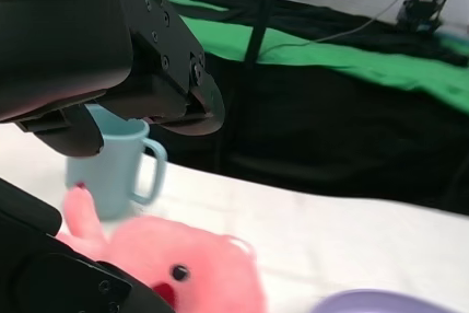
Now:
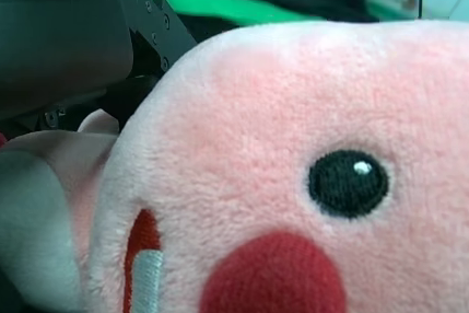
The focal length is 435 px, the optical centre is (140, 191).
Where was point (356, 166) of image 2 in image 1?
out of view
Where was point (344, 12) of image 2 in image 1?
[421, 47]
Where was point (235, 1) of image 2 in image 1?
[327, 50]
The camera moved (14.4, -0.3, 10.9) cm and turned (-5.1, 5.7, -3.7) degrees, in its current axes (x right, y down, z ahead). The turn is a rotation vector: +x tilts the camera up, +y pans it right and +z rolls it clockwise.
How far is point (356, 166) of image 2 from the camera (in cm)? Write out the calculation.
Match in image 1: out of view, so can't triangulate
Depth by eye: about 6.2 cm
